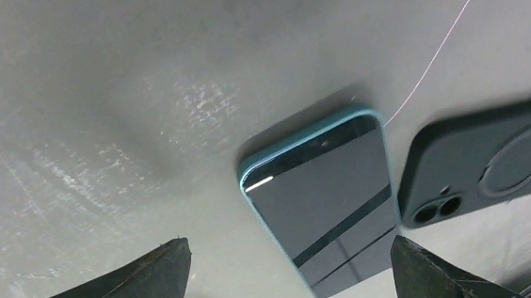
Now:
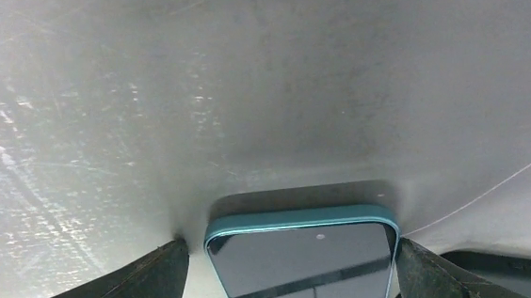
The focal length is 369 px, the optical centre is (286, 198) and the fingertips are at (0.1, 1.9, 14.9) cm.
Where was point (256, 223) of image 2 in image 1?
[271, 154]
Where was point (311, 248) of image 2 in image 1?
[321, 157]
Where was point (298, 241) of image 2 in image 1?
[310, 154]
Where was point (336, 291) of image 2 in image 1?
[351, 194]
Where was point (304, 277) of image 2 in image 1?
[325, 187]
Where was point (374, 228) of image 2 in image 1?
[361, 122]
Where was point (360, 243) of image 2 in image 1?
[354, 140]
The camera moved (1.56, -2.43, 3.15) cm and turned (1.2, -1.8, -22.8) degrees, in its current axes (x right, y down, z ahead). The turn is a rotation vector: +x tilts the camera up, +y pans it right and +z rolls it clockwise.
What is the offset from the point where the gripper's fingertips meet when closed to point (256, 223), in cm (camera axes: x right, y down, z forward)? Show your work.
Same point in image 1: (271, 154)
Lens distortion: small
Corrected for the turn = (271, 154) rotated by (-1.2, 1.8, 22.8) degrees = (299, 162)
Shift in y = 162 − 223 = -61 px
Pixels from centre = 162 − 198 = -36 px
Depth = (focal length × move down − pixels from centre × move ahead) / shift = (369 × (-2.43) − (-36) × 3.15) / (-61) = (-896.67 − (-113.4)) / (-61) = -783.27 / (-61) = 12.8 cm
Right of the camera = (x − centre x) × depth / focal length = (256 − 286) × 12.8 / 369 = -1.0 cm
Down from the camera = (y − centre y) × depth / focal length = (223 − 198) × 12.8 / 369 = 0.9 cm
From the fingertips = (right, down, depth) − fingertips = (-1.0, 0.9, 12.8) − (0.1, 1.9, 14.9) = (-1.1, -1.0, -2.1) cm
Between the fingers? no
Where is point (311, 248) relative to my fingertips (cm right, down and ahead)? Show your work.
Same point in image 1: (321, 157)
Lens distortion: small
Corrected for the turn = (321, 157) rotated by (-1.2, 1.8, 22.8) degrees = (344, 184)
Shift in y = 184 − 248 = -64 px
Pixels from centre = 184 − 198 = -14 px
Depth = (focal length × move down − pixels from centre × move ahead) / shift = (369 × (-2.43) − (-14) × 3.15) / (-64) = (-896.67 − (-44.1)) / (-64) = -852.57 / (-64) = 13.3 cm
Right of the camera = (x − centre x) × depth / focal length = (311 − 286) × 13.3 / 369 = 0.9 cm
Down from the camera = (y − centre y) × depth / focal length = (248 − 198) × 13.3 / 369 = 1.8 cm
From the fingertips = (right, down, depth) − fingertips = (0.9, 1.8, 13.3) − (0.1, 1.9, 14.9) = (0.8, -0.1, -1.6) cm
Between the fingers? maybe
